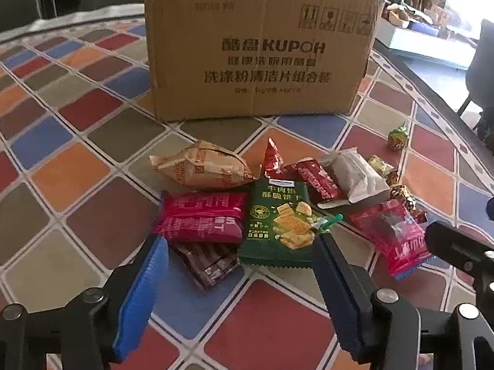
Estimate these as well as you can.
Which of the cardboard box at pixel (241, 39) or the tan packet at pixel (203, 164) would throw a shadow covering more area if both stood equally far from a single light?
the cardboard box
Lit by the same flash from equal distance, which of the cardboard box at pixel (241, 39) or the tan packet at pixel (203, 164) would block less of the light?
the tan packet
